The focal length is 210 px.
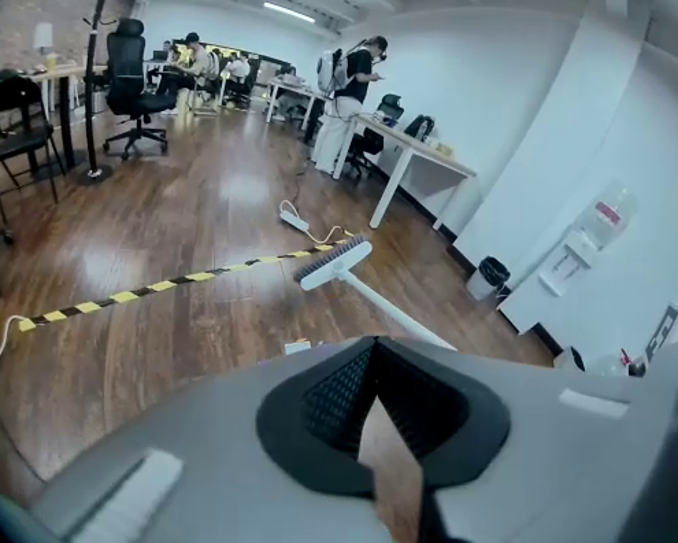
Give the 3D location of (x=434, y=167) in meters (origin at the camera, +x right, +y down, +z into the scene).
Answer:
(1.110, -1.202, 2.042)

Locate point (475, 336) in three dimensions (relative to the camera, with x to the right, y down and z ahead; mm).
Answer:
(857, 450, 1144)

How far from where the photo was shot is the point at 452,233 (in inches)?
78.02

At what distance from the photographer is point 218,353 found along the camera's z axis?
28.30 inches

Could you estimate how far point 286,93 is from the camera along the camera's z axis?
3.256m

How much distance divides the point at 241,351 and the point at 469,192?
2.237m

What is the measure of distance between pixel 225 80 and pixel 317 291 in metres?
4.949

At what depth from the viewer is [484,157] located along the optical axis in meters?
1.504

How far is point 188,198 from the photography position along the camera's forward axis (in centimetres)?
120.1

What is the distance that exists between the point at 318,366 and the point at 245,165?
2160 mm

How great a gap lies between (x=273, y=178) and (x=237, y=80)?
156.13 inches

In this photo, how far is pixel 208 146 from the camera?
1810 mm

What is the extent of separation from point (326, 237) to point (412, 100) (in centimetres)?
237.8

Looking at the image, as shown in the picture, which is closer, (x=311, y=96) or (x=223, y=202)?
(x=223, y=202)

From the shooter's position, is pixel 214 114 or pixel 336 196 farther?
pixel 214 114

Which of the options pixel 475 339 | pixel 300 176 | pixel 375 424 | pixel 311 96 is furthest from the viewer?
pixel 311 96

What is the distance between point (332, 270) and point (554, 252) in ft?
5.139

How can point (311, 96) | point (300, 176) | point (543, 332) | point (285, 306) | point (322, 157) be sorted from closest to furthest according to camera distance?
point (285, 306)
point (543, 332)
point (300, 176)
point (322, 157)
point (311, 96)

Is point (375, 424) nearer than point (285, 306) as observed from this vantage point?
Yes

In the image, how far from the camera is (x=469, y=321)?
123.1 cm

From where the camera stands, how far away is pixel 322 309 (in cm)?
99.9

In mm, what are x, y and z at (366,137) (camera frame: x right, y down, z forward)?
(331, -1802, 2407)

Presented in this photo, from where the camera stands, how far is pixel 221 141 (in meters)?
1.981
